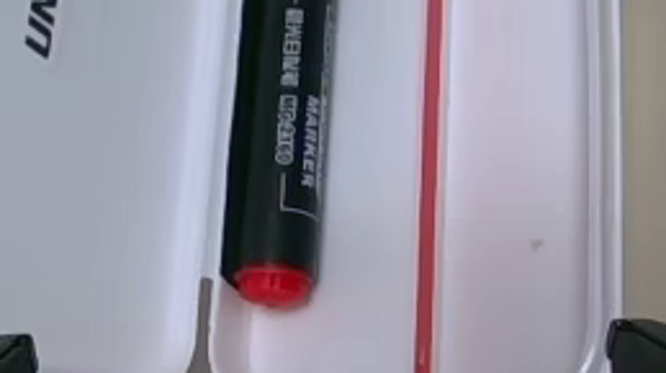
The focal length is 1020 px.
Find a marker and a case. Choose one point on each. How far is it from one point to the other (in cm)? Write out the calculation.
Marker: at (279, 258), depth ≈ 21.7 cm
Case: at (3, 186), depth ≈ 20.2 cm
Offset across the image ≈ 5.7 cm
Depth offset = 21.7 - 20.2 = 1.5 cm
Distance = √(offset across the image² + depth offset²) = √(5.7² + 1.5²) = 5.9 cm
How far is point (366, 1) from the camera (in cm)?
23.8
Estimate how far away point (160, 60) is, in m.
0.23
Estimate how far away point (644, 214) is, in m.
0.20
